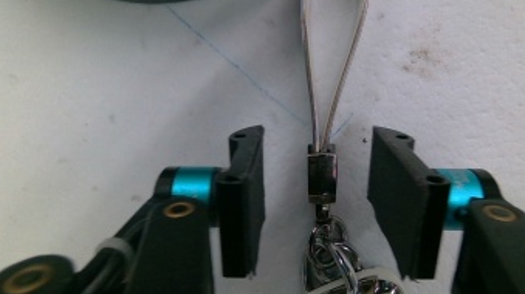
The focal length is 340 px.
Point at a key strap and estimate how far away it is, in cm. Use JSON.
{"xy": [332, 53], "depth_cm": 11.8}
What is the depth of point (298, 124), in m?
0.12
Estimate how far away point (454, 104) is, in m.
0.11
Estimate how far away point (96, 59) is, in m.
0.12
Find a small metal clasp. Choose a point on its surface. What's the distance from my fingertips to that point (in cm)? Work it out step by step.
Where the fingertips would meet: pixel (313, 160), depth ≈ 11.4 cm
Small metal clasp: pixel (321, 174), depth ≈ 10.3 cm
Forward = object depth − fingertip depth = 10.3 − 11.4 = -1.1 cm
Right of the fingertips ≈ 0.2 cm
Down from the fingertips ≈ 0.4 cm
Straight-line distance = √(forward² + right² + down²) = √((-1.1)² + 0.2² + 0.4²) = 1.2 cm
